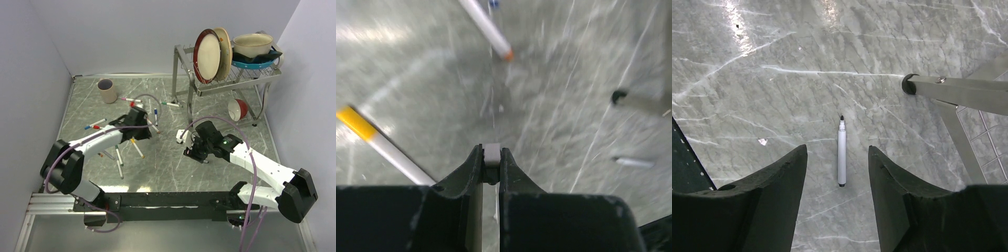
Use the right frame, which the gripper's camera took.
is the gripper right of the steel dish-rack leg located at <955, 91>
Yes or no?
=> no
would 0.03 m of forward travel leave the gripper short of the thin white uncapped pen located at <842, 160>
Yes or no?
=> yes
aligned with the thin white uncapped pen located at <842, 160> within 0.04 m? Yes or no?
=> no
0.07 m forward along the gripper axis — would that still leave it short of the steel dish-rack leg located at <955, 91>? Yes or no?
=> no
